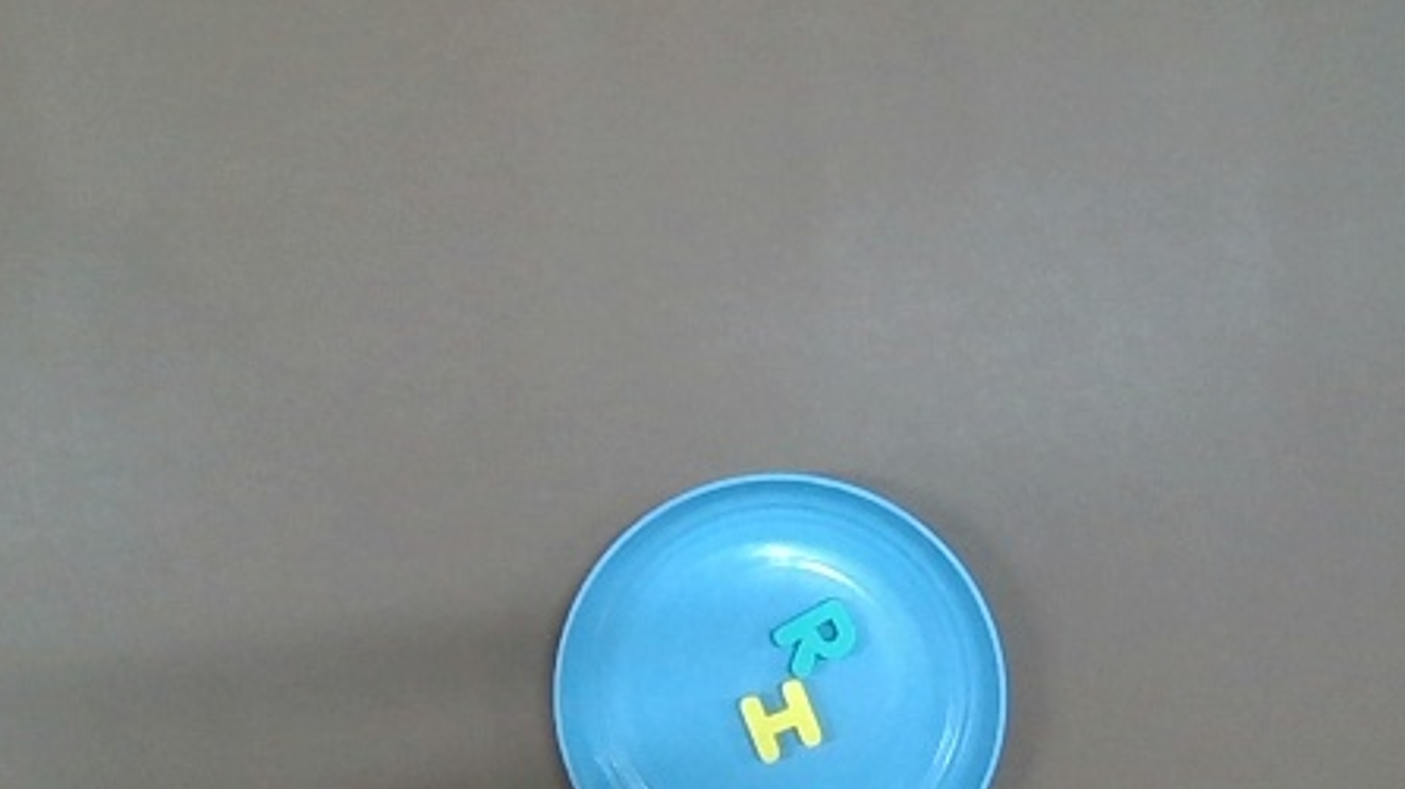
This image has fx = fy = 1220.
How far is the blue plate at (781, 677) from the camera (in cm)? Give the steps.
Actual span: about 19.7 cm
Edge pixels: (554, 697), (1004, 697)
Apparent span = 1004 - 554 = 450 px
Depth = focal length * actual span / apparent span = 1220 * 19.7 / 450 = 53.4 cm
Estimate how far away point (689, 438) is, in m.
0.55
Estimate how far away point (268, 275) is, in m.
0.55
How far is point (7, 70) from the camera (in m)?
0.55
